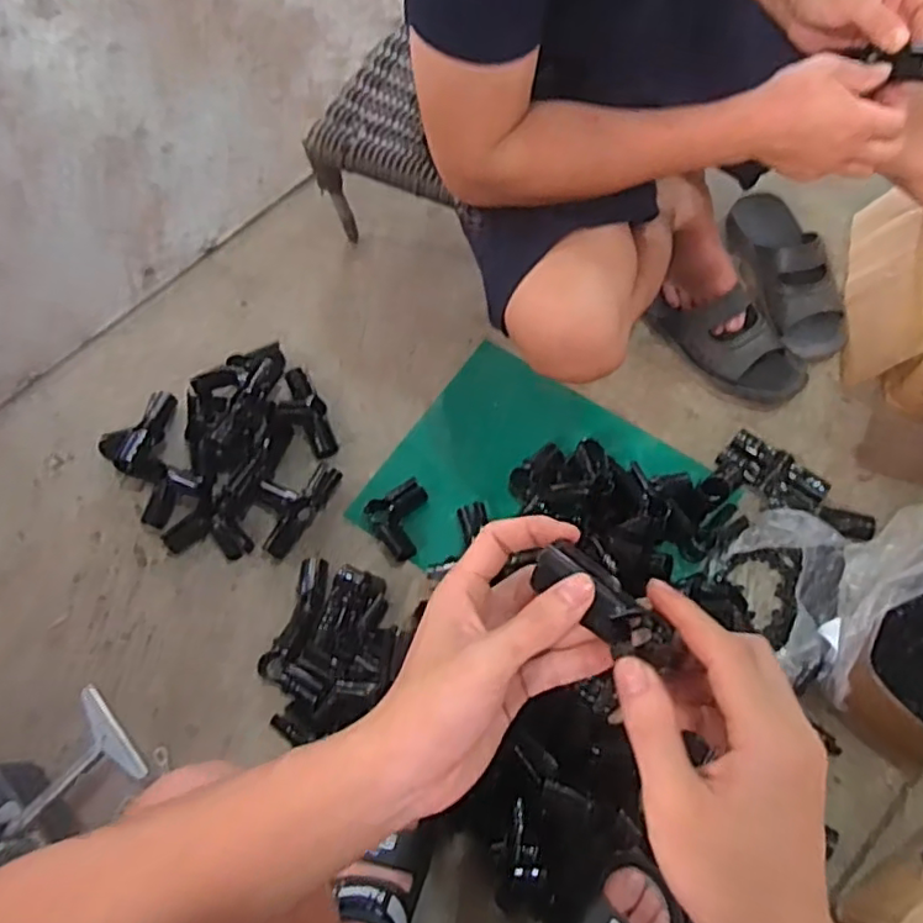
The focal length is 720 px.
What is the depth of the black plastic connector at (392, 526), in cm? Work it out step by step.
Endpoints: (373, 498), (407, 561)
True size ≈ 8.9 cm
Size in the image = sqrt((407 - 373)^2 + (561 - 498)^2) = 72 px
Distance from the camera = focal length * true size / size in the image = 720 * 8.9 / 72 = 89.0 cm
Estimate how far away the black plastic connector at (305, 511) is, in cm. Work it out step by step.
Endpoints: (332, 466), (265, 552)
True size ≈ 13.7 cm
Size in the image = sqrt((332 - 265)^2 + (552 - 466)^2) = 109 px
Distance from the camera = focal length * true size / size in the image = 720 * 13.7 / 109 = 90.5 cm
